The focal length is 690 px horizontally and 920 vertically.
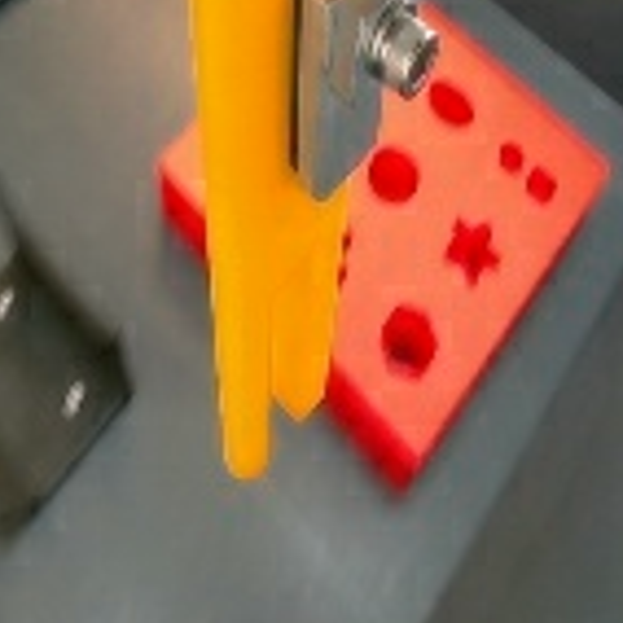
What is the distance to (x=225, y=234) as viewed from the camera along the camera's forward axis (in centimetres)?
15.0

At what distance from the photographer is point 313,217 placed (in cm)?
16.5

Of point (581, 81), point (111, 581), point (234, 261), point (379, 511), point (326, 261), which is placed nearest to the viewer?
point (234, 261)

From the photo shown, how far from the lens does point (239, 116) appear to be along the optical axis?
12.8 centimetres

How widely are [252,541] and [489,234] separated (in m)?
0.218

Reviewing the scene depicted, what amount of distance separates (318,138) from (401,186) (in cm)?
37.9

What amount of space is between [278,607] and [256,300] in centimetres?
28.7

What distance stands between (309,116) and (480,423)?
0.377 meters

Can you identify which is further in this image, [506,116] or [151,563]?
[506,116]

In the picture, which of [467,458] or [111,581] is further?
[467,458]

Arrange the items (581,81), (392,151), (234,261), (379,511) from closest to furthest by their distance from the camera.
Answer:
1. (234,261)
2. (379,511)
3. (392,151)
4. (581,81)

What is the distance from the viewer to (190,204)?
45.8cm

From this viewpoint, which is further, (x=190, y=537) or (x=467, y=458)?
(x=467, y=458)

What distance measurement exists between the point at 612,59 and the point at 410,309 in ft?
0.904

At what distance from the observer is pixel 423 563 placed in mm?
440

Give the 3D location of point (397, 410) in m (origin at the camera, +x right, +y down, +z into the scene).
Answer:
(0.051, 0.044, 0.419)

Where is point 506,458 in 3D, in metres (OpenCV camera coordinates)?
(0.129, 0.072, 0.469)

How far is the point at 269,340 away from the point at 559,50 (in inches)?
19.64

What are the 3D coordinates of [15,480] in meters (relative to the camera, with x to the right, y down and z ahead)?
(-0.183, 0.078, 0.415)

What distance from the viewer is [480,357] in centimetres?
43.6

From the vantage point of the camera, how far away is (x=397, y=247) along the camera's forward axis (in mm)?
458

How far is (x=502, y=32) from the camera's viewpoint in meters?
0.605

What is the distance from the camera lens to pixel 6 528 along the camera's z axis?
418 mm
